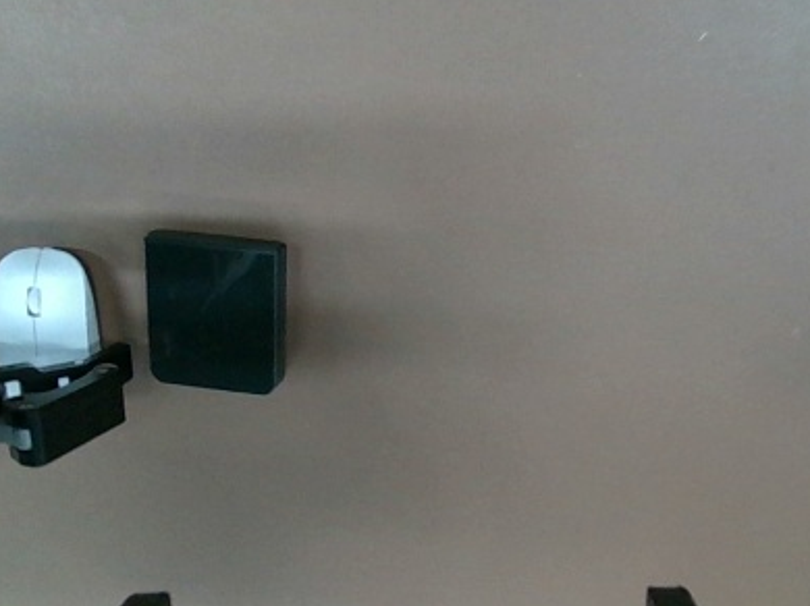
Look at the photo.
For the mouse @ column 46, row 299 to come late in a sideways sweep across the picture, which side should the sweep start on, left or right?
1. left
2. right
2
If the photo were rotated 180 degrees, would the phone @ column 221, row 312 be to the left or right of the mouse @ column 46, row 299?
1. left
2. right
1
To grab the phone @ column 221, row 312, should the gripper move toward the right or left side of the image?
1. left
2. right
1
